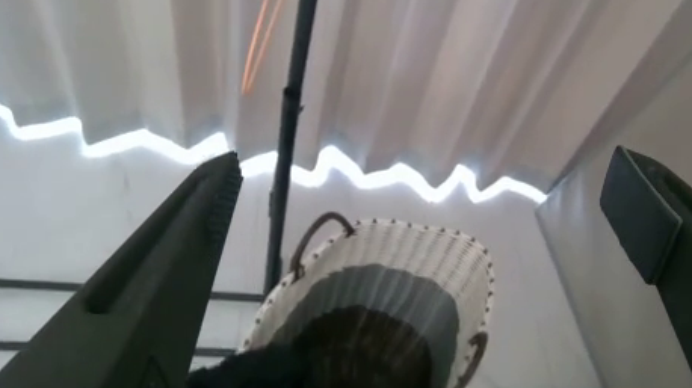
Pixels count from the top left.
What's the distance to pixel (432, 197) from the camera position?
Roughly 1.551 meters
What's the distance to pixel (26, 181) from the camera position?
Roughly 1.330 meters
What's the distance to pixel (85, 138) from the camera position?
Roughly 1.370 meters
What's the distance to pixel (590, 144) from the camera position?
Roughly 1.422 meters
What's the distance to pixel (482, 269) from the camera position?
Roughly 0.914 meters
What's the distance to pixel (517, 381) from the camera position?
Roughly 1.242 meters
